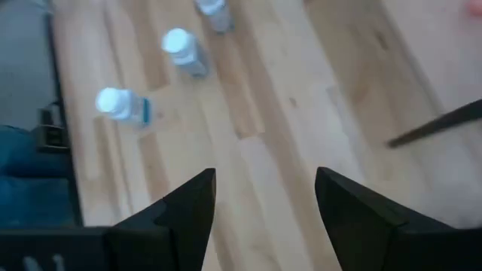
Q1. If the pale round cap at [109, 101] and the tiny white-capped bottle at [220, 12] were packed in a box in reverse order from how the photo shows them, which side would the tiny white-capped bottle at [220, 12] be on, right or left? Format: JSON
A1. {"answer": "left"}

Q2. Is the tiny white-capped bottle at [220, 12] the wrong answer to 'which is more to the left in this image, the tiny white-capped bottle at [220, 12] or the pale round cap at [109, 101]?'
Format: JSON
A2. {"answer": "yes"}

Q3. If you cropped rows off the top of the photo one at a time, which of the tiny white-capped bottle at [220, 12] or the pale round cap at [109, 101] would disappear first? Format: JSON
A3. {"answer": "the tiny white-capped bottle"}

Q4. If objects were handed over in order from the top of the image to the bottom, which of the tiny white-capped bottle at [220, 12] or the pale round cap at [109, 101] would be handed over first? Format: JSON
A4. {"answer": "the tiny white-capped bottle"}

